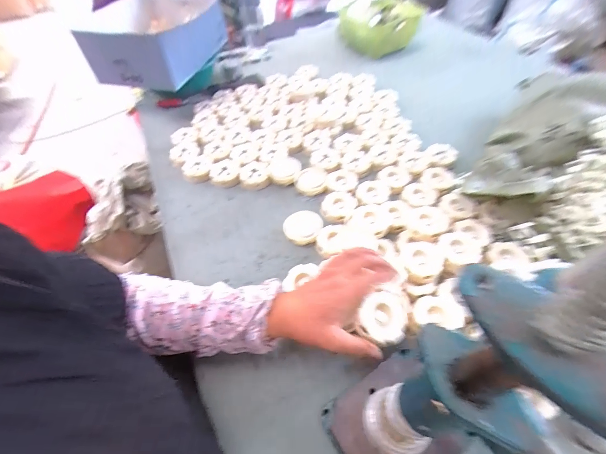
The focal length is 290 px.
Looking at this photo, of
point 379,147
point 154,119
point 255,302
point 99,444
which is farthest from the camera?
point 154,119

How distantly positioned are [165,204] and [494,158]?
0.625 metres

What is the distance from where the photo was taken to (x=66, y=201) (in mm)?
789

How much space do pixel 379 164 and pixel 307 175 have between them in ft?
0.507

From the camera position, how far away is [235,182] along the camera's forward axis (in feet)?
1.917

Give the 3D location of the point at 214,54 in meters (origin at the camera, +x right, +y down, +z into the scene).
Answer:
(-0.208, -0.405, 0.672)

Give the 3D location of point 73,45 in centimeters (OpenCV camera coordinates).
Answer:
(-155.9, -123.4, 194.7)

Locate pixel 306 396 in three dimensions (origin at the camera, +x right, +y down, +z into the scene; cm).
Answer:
(0.4, 21.2, 35.9)

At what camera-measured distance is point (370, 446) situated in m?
0.299

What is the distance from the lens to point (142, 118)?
2.765 feet

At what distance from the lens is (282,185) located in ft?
1.925

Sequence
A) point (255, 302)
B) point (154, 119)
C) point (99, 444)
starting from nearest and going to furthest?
point (99, 444) → point (255, 302) → point (154, 119)

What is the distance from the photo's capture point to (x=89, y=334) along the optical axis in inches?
9.50

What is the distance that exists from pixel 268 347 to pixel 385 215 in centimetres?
30.1

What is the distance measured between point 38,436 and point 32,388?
3.0 cm

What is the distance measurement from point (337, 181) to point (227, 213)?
22.4 cm

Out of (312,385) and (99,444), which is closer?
(99,444)

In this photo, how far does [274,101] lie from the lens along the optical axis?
2.370ft

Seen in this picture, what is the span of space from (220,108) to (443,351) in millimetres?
741

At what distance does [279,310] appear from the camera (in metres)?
0.335

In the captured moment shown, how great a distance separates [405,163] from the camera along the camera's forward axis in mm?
598

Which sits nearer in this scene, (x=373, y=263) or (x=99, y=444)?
(x=99, y=444)

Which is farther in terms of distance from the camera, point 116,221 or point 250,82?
point 250,82
